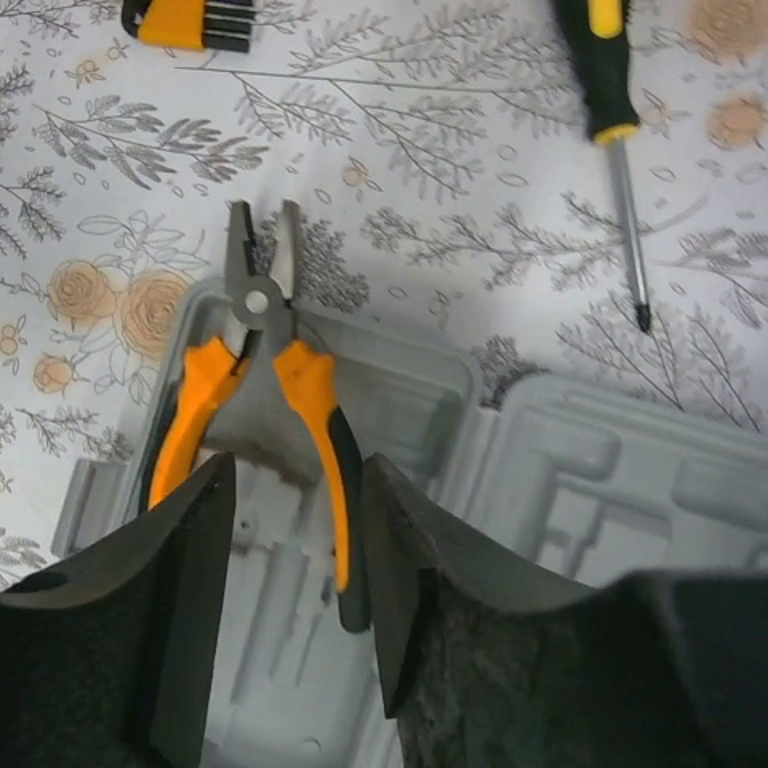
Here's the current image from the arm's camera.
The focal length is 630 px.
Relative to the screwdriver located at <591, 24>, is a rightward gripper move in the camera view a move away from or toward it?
toward
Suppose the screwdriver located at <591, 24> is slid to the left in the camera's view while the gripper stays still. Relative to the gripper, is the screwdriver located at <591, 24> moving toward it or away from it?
toward it
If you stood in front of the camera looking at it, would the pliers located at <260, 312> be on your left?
no
